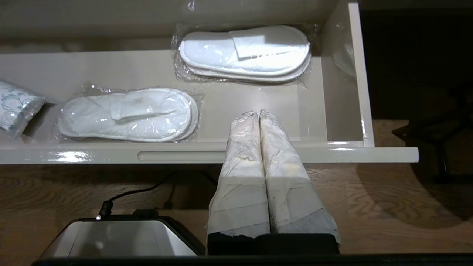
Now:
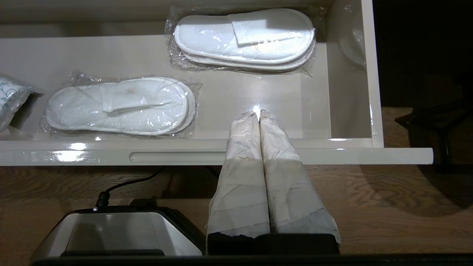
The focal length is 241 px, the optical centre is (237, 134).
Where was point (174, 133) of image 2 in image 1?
[178, 141]
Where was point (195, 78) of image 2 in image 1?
[198, 89]
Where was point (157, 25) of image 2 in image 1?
[164, 41]
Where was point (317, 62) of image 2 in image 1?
[313, 74]
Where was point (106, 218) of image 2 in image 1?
[109, 227]
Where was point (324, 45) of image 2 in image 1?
[319, 58]
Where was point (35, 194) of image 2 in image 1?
[39, 205]
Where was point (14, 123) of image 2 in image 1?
[27, 131]
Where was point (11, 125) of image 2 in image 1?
[24, 133]
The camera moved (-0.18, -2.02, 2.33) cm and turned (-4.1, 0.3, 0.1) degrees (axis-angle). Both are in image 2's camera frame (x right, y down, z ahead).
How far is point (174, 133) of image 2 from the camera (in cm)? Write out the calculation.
Match in image 1: (178, 141)
Lens distortion: small
Without the rotation = (178, 141) rotated by (4.1, -0.3, -0.1) degrees = (177, 124)
Shift in y = 124 - 133 = -9 px, too small to triangulate
Depth by eye ~ 46.3 cm
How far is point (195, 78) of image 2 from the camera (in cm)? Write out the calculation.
Match in image 1: (198, 89)
Lens distortion: small
Without the rotation = (198, 89) rotated by (4.1, -0.3, -0.1) degrees = (196, 71)
Shift in y = 71 - 78 = -7 px, too small to triangulate
Depth by eye ~ 49.6 cm
